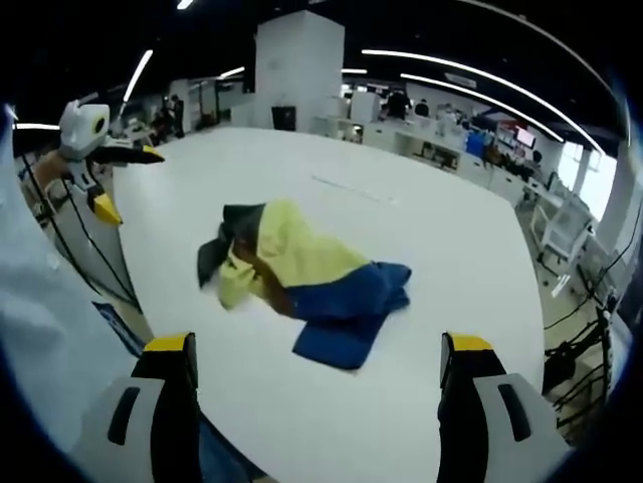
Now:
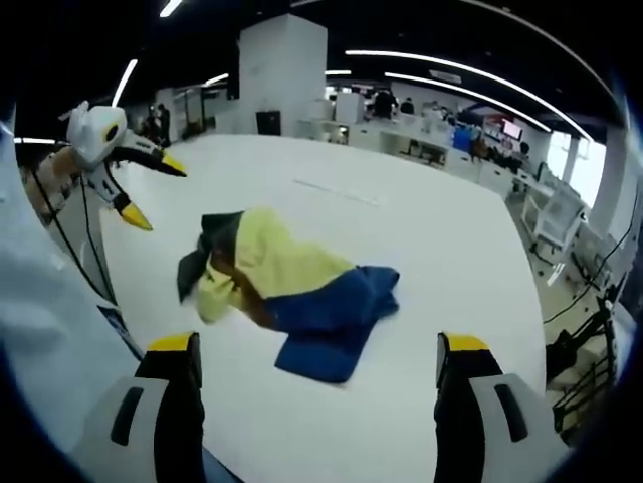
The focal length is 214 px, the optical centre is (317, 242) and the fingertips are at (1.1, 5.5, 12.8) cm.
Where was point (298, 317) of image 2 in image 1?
[316, 306]
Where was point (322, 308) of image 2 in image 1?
[338, 299]
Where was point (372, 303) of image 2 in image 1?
[385, 296]
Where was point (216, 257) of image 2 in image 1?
[239, 245]
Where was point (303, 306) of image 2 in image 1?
[321, 296]
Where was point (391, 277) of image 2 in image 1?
[403, 273]
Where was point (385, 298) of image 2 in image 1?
[397, 292]
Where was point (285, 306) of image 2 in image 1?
[305, 295]
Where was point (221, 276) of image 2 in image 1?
[243, 264]
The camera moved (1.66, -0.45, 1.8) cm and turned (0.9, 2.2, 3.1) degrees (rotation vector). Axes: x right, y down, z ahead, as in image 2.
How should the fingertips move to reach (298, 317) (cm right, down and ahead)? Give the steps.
Same point in image 1: (316, 306)
Lens distortion: too large to triangulate
Estimated depth ≈ 25.6 cm
Right of the camera ≈ -2.4 cm
Down from the camera ≈ 9.4 cm
From the fingertips = (right, down, depth) − fingertips = (-2.4, 9.4, 25.6) − (1.1, 5.5, 12.8) = (-3.5, 3.9, 12.8) cm
If I closed now, would that point be between the fingertips? no
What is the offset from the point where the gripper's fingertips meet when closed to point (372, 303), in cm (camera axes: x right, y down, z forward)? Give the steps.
Same point in image 1: (385, 296)
Lens distortion: small
With the camera's turn undone = (385, 296) rotated by (-0.9, -2.2, -3.1) degrees = (379, 295)
Disparity in y = 295 − 303 = -8 px, too small to triangulate
Estimated depth ≈ 23.7 cm
Right of the camera ≈ 6.3 cm
Down from the camera ≈ 7.1 cm
From the fingertips = (right, down, depth) − fingertips = (6.3, 7.1, 23.7) − (1.1, 5.5, 12.8) = (5.2, 1.6, 10.9) cm
If I closed now, would that point be between the fingertips? no
